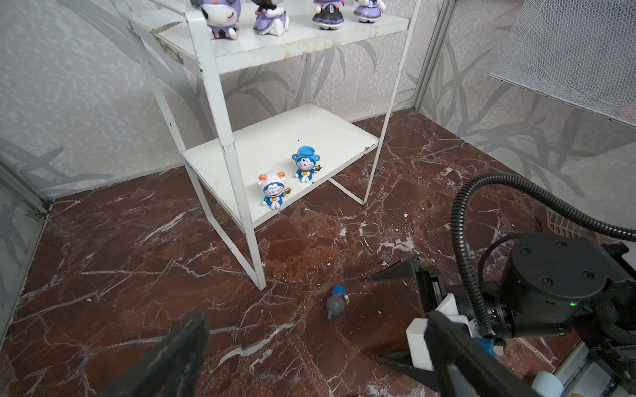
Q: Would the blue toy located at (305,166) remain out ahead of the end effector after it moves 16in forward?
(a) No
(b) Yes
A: a
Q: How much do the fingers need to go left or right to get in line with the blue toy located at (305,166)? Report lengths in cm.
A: 1.3cm to the left
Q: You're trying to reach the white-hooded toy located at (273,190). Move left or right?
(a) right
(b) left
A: b
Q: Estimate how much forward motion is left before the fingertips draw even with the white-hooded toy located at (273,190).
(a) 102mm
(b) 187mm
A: b
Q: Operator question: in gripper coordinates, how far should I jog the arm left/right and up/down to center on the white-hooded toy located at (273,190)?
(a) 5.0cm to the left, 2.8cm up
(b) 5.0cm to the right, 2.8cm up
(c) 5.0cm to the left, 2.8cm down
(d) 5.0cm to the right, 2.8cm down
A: c
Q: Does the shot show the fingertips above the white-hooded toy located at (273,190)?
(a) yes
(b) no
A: b
